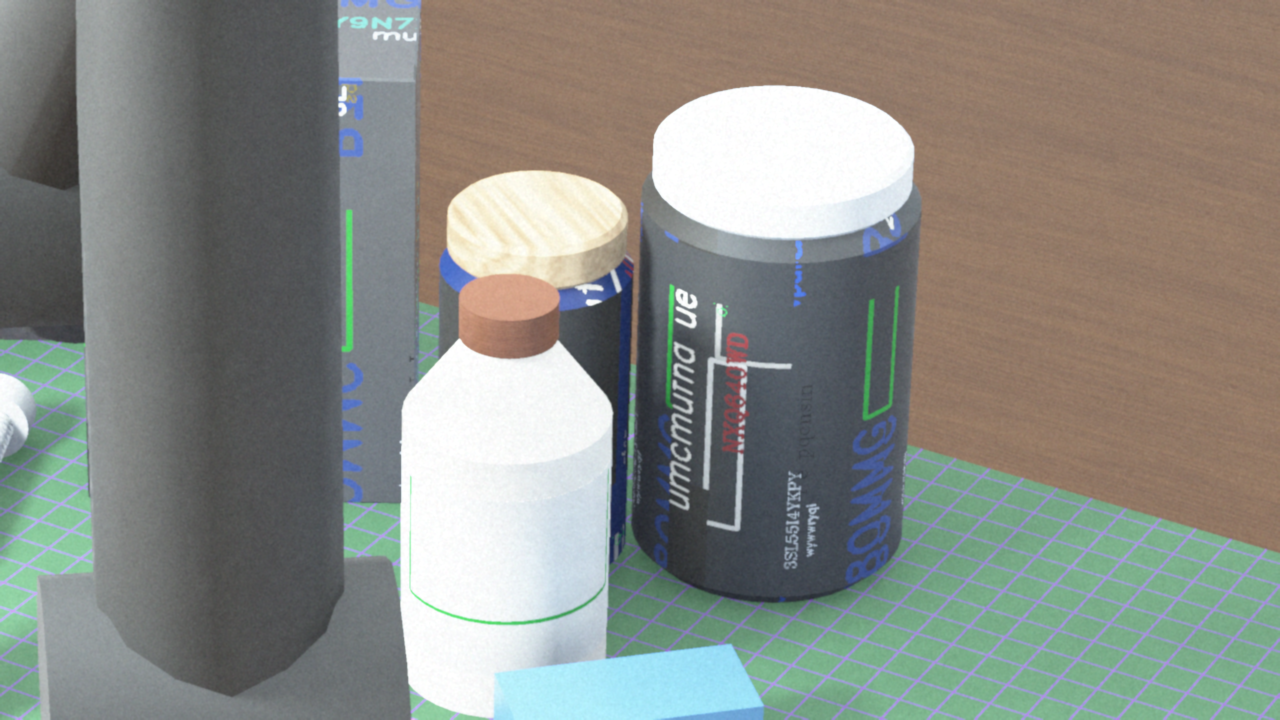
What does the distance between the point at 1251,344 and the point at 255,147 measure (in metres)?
2.229

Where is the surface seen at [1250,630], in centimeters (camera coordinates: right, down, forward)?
(19.3, 8.6, 159.1)

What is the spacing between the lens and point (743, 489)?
157.2cm

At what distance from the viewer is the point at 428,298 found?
328.9 cm

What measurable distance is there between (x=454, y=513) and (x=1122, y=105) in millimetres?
2118

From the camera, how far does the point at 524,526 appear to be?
4.929ft

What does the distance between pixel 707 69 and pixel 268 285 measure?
98.88 inches

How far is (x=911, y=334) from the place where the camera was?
158.1 centimetres

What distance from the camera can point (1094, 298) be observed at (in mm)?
3315

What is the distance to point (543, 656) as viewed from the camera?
5.010 ft

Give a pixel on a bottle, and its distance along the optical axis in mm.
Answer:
(503,501), 1498 mm

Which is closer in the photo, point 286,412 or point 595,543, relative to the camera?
point 286,412

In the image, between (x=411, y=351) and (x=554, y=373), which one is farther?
(x=411, y=351)

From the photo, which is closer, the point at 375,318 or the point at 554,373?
the point at 554,373

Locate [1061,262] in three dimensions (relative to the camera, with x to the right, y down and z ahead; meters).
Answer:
(0.282, -0.065, 3.358)

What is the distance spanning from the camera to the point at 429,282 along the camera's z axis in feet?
10.856

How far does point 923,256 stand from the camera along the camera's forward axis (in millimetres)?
3360

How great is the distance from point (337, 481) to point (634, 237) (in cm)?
223.2
